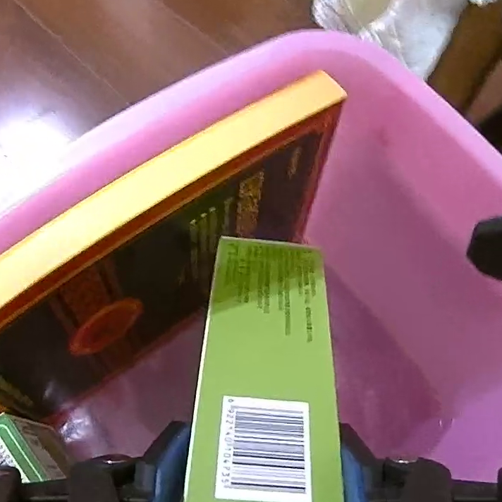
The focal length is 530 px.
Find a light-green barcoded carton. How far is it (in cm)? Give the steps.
Location: (264, 388)
Endpoints: (194, 409), (338, 409)
Size in pixels = 338 - 194 = 144 px
Actual size: about 3.6 cm
Distance = focal length * actual size / size in pixels = 530 * 3.6 / 144 = 13.2 cm
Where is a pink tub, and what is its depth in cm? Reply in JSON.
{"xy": [402, 153], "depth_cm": 19.0}
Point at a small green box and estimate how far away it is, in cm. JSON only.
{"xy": [9, 452], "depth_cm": 17.0}
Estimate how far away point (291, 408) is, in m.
0.13
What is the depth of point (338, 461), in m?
0.12
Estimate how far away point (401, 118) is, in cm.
17.9
